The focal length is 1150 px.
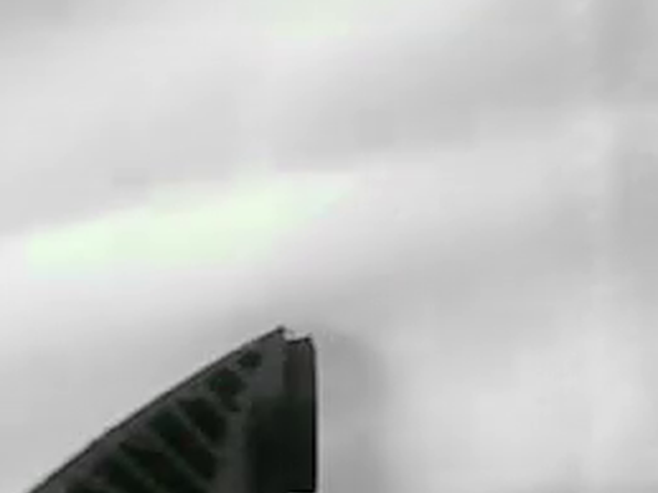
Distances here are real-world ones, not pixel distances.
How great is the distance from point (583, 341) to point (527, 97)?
3.2 centimetres

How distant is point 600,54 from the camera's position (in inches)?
4.87

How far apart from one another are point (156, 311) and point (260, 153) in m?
0.024

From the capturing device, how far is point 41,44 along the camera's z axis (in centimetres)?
13.1

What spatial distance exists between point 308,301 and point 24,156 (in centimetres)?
3.8

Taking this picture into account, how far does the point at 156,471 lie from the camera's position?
0.354 feet

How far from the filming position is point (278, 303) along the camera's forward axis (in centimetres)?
13.9

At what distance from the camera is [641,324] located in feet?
0.447

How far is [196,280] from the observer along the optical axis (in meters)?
0.138

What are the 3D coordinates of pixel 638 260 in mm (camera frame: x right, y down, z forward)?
(36, 2, 134)

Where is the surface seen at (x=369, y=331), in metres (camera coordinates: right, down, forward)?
(0.005, 0.010, 0.140)

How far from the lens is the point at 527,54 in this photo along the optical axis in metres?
0.124

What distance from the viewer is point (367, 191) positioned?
0.134m

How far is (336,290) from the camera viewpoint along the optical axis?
13.8 centimetres

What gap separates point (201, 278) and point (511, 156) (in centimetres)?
3.9

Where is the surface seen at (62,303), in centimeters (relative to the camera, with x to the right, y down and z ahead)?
(-3.2, 0.7, 14.2)
